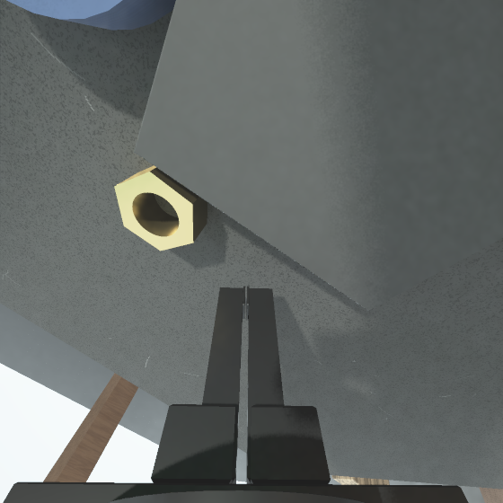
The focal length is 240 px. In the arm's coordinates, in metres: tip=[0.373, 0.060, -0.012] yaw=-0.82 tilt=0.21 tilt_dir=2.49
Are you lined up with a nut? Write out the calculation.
Nut: pixel (152, 215)
Where the gripper would land: (251, 274)
Offset right in the image: about -0.055 m
Offset up in the image: about 0.041 m
Image right, in the arm's axes = (cos(yaw), sin(yaw)) = (cos(-0.82), sin(-0.82)) = (0.682, -0.731)
Image up, in the arm's axes = (-sin(yaw), cos(yaw)) = (0.731, 0.682)
Move = offset right * image right + offset up * image up = -0.055 * (0.682, -0.731) + 0.041 * (0.731, 0.682) = (-0.008, 0.068) m
New position = tip + move = (0.373, 0.060) + (-0.008, 0.068) = (0.365, 0.128) m
Distance to move = sqrt((-0.008)^2 + 0.068^2) = 0.068 m
Lined up (within 0.02 m)? 0.068 >= 0.02, so no
